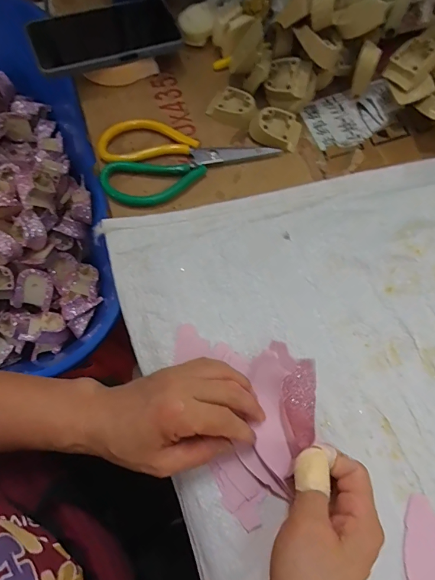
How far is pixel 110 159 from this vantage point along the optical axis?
42.1 centimetres

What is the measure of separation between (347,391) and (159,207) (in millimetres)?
259

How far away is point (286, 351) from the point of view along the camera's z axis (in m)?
0.337

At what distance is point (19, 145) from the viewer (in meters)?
0.630

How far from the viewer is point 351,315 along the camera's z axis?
1.262 feet

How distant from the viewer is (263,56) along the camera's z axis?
430 mm

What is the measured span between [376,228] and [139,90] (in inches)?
12.47

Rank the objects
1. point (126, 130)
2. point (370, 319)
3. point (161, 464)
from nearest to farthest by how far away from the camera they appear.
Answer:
point (161, 464)
point (370, 319)
point (126, 130)

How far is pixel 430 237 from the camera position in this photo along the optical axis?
1.321 feet

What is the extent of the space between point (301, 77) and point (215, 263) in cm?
22.8

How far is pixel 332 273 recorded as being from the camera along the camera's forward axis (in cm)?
40.1

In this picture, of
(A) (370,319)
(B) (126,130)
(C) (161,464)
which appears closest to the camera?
(C) (161,464)

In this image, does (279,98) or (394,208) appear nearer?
(394,208)

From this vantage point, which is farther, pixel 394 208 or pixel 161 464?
pixel 394 208

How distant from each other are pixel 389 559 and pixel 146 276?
1.065ft

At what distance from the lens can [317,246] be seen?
410mm

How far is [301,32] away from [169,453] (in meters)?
0.426

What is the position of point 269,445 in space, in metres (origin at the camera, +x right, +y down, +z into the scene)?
(0.044, 0.131, 0.326)

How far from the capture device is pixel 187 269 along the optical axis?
1.291ft

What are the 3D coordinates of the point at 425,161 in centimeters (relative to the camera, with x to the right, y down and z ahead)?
(23.5, -14.4, 44.2)

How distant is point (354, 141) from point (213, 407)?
340mm

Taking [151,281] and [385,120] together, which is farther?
[385,120]

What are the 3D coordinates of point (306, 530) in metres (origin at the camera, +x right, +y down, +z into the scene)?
(0.054, 0.146, 0.233)
